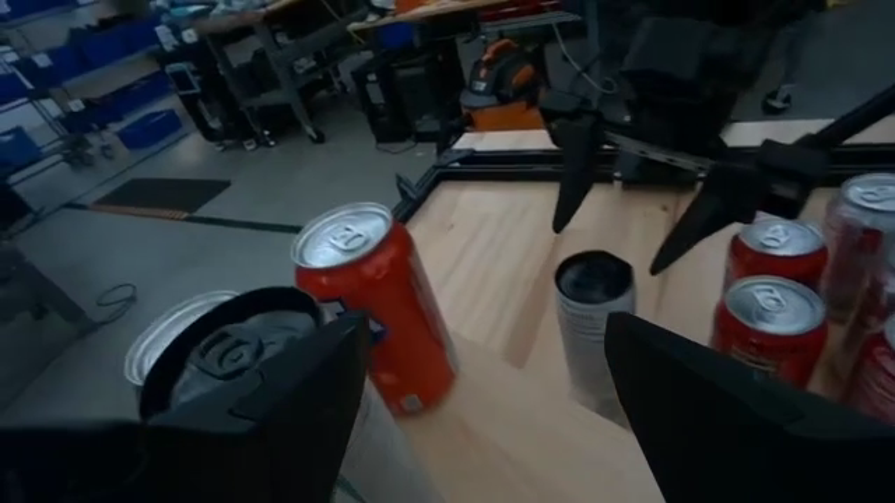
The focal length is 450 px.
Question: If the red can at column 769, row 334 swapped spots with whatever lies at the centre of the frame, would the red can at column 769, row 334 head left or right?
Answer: left

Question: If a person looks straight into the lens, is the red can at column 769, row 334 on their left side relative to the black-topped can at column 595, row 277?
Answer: yes

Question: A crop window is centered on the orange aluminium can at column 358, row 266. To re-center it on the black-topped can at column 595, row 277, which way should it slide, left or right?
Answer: right

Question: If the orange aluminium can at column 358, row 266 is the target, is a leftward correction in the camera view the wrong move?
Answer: no

